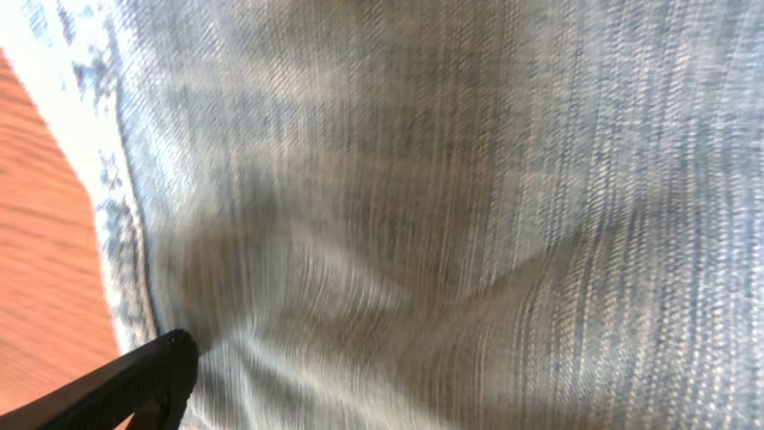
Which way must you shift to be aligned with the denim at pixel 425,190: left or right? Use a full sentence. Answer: To center on the denim at pixel 425,190, the arm must translate right.
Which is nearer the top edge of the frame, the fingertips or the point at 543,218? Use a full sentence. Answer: The point at 543,218 is closer to the top edge than the fingertips.
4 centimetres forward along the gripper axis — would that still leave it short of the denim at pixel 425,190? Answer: no
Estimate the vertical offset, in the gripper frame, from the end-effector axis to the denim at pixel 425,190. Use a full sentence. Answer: The up/down offset of the denim at pixel 425,190 from the tool axis, in the gripper's frame, is 3.3 centimetres up.
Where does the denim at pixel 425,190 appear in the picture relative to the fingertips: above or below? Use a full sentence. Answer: In the picture, the denim at pixel 425,190 is above the fingertips.
